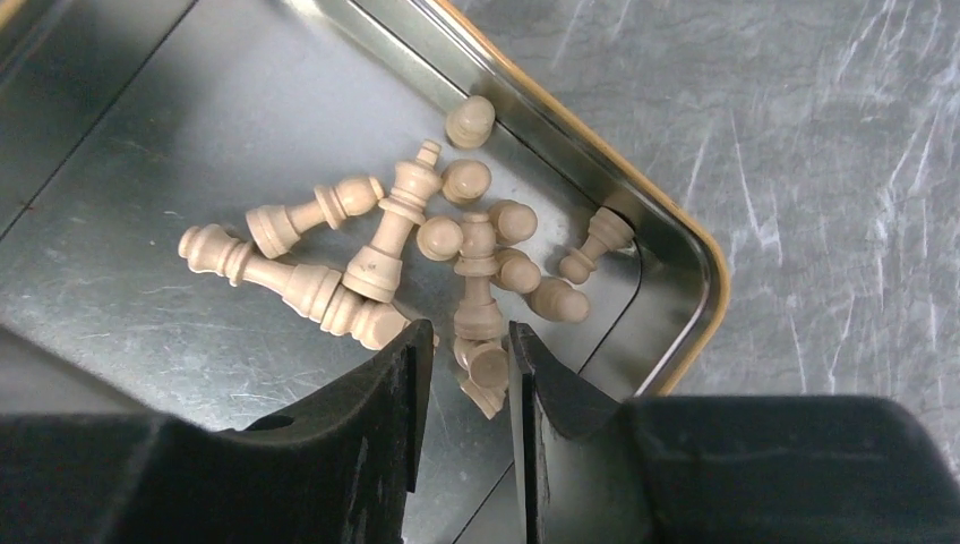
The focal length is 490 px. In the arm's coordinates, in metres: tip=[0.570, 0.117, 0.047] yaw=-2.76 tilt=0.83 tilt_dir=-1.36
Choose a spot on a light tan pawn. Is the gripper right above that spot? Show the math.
Light tan pawn: pixel (277, 223)
Where the gripper would land: (463, 322)
Offset right in the image ≈ -0.058 m
Offset up in the image ≈ 0.033 m
Image right, in the arm's axes = (cos(yaw), sin(yaw)) = (cos(-2.76), sin(-2.76)) = (-0.928, -0.372)
Image up, in the arm's axes = (-sin(yaw), cos(yaw)) = (0.372, -0.928)
Move = offset right × image right + offset up × image up = -0.058 × (-0.928, -0.372) + 0.033 × (0.372, -0.928) = (0.066, -0.009) m
Goal = tip + move = (0.570, 0.117) + (0.066, -0.009) = (0.636, 0.108) m
Length of the move = √(0.066² + (-0.009)²) = 0.067 m
Lined up (within 0.02 m)? 0.067 ≥ 0.02, so no
